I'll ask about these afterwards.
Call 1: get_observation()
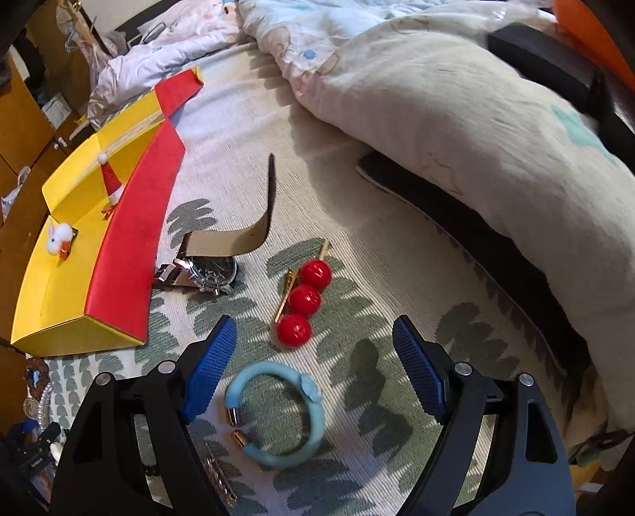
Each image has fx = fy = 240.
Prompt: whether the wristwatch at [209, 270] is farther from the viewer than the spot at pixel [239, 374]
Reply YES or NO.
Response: YES

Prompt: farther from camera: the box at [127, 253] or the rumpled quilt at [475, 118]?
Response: the box

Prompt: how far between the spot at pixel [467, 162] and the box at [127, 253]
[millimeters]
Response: ~219 mm

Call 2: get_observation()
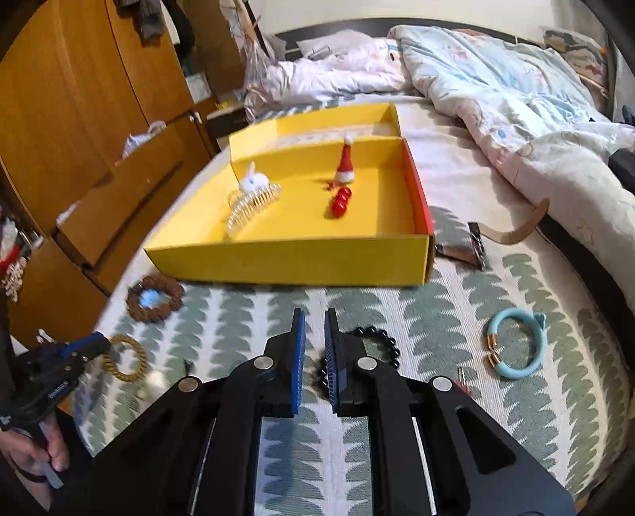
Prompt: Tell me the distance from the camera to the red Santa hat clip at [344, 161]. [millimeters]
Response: ~340 mm

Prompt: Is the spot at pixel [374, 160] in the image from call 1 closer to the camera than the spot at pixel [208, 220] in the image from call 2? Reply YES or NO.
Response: YES

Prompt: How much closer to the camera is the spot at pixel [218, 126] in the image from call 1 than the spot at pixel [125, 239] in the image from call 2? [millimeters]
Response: 566 mm

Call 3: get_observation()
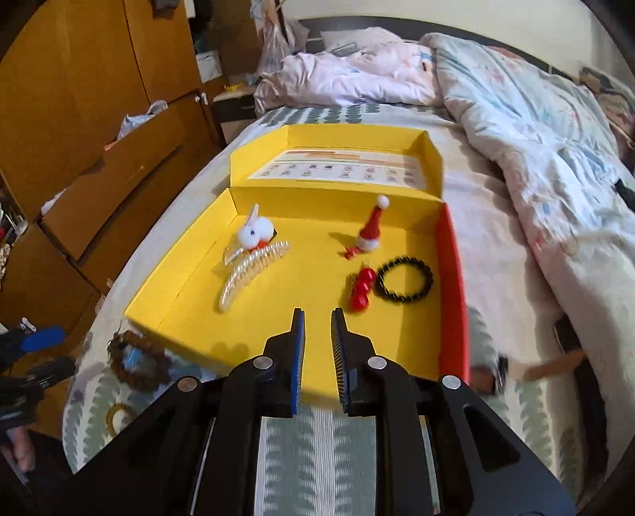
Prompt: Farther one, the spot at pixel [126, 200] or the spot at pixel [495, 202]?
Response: the spot at pixel [126, 200]

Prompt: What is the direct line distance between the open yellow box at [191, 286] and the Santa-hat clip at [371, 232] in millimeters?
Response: ~243 mm

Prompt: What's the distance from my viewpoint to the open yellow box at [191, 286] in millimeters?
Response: ~300 mm

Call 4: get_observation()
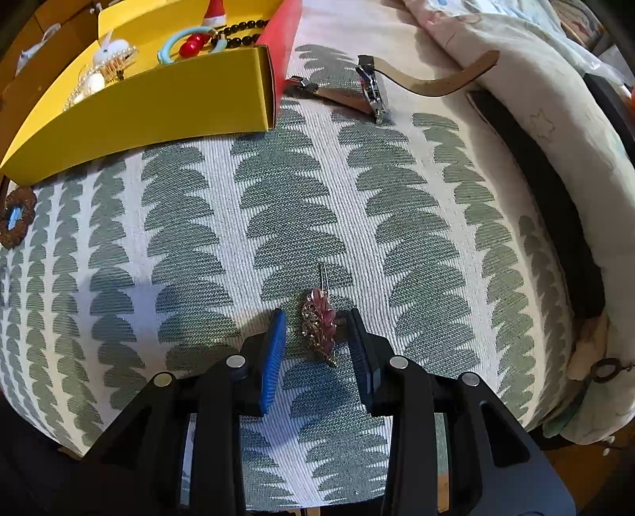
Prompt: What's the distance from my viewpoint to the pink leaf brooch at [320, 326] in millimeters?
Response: ~113 mm

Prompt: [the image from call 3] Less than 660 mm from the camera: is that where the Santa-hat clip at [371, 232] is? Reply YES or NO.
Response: YES

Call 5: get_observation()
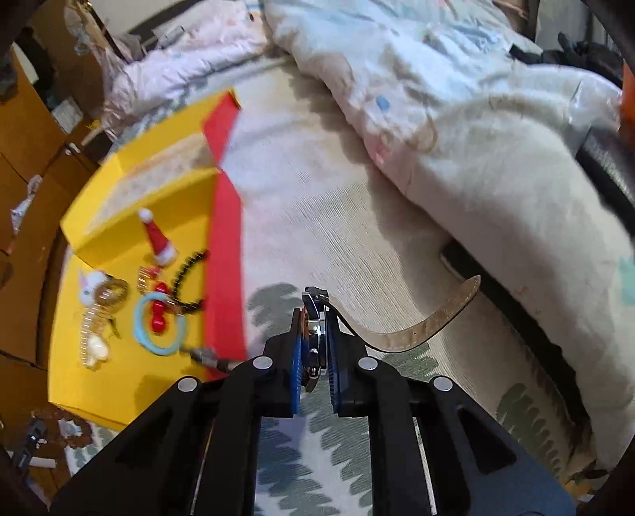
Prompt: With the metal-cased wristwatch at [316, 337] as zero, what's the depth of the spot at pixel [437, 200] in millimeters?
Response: ~79 mm

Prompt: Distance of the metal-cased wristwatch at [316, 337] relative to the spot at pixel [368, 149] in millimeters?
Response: ~227 mm

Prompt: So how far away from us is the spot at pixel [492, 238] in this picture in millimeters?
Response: ~140 mm

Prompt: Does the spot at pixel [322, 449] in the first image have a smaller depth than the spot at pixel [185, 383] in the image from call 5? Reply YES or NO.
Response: NO

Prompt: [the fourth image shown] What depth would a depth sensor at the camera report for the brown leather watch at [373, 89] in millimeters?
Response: ~121 mm

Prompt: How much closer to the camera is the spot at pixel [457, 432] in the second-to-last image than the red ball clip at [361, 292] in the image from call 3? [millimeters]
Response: 188 mm

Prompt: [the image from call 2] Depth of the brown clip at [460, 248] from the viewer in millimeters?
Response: ~228 mm

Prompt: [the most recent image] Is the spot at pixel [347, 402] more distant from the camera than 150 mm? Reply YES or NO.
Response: NO

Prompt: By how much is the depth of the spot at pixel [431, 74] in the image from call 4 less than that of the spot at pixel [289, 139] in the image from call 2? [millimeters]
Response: 342 mm

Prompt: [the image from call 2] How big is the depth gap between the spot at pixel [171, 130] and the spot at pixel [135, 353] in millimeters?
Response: ~780 mm

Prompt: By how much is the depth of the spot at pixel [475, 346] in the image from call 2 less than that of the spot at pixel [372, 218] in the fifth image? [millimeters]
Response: 77 mm

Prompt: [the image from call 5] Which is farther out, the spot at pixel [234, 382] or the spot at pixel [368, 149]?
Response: the spot at pixel [368, 149]

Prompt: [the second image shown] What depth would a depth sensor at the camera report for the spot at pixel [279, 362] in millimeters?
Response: ~82 mm

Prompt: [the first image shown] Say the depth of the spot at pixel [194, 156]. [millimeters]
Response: ~254 mm

